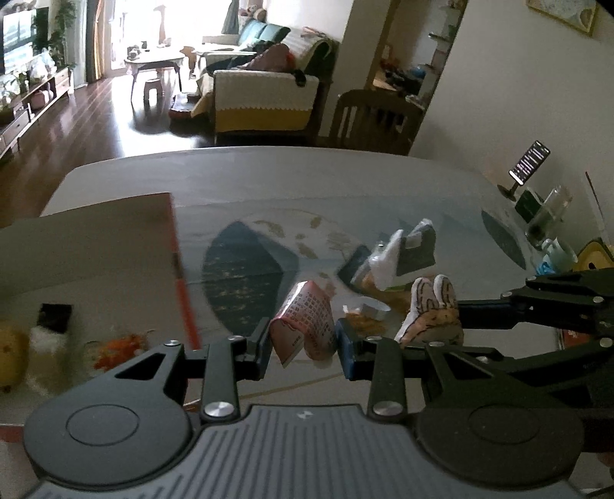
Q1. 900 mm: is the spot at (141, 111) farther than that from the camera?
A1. yes

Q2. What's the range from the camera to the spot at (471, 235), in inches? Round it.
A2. about 21 in

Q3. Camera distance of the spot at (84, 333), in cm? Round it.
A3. about 24 cm

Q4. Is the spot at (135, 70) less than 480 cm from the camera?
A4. yes

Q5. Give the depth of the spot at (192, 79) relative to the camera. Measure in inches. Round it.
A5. about 101 in

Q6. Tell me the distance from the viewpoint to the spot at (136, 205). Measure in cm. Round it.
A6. about 26 cm

